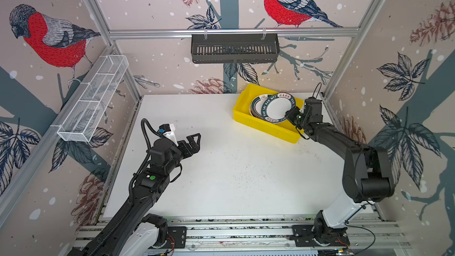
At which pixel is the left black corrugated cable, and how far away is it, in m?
(119, 217), 0.471 m
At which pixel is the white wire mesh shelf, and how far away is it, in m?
(78, 119), 0.727 m
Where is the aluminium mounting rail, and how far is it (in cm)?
(215, 234), 76.3 cm
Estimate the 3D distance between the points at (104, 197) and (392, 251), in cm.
118.0
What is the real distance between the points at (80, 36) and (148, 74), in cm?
40.0
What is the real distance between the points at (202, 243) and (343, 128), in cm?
94.4
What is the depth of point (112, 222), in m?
0.462
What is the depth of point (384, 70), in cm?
81.6
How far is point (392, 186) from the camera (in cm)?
47.7
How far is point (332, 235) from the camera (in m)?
0.684
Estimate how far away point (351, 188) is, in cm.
49.6
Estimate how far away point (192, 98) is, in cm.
126.9
